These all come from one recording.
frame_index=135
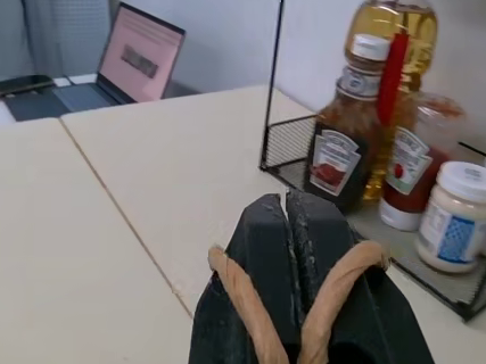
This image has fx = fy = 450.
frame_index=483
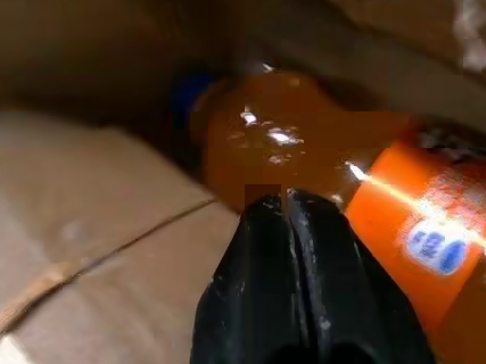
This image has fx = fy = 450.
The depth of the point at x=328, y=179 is 4.6 inches.
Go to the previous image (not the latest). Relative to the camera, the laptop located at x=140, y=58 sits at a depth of 44.9 inches.
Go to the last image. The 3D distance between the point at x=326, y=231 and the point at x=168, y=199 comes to 1.7 inches.
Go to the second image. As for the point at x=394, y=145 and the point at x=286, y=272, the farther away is the point at x=394, y=145.
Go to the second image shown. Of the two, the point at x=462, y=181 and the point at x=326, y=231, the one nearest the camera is the point at x=326, y=231.
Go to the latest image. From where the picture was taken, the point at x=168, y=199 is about 4.1 inches away.
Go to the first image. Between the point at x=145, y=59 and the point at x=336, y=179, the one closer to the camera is the point at x=336, y=179.
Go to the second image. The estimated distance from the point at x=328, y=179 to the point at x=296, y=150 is 0.5 inches.
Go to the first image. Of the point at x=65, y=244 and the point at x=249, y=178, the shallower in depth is the point at x=65, y=244.
